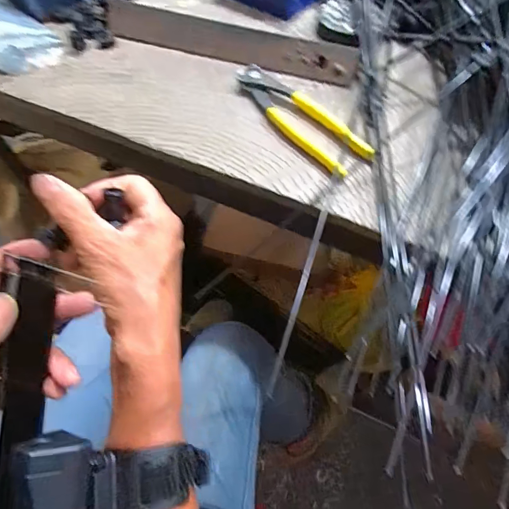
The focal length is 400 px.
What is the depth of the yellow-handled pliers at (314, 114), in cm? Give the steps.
Edge pixels: (255, 66), (368, 164)
Real size across the view ≈ 14.4 cm
Apparent size = √((368 − 255)² + (164 − 66)²) = 150 px
Depth = focal length × real size ÷ apparent size = 400 × 14.4 ÷ 150 = 38.4 cm
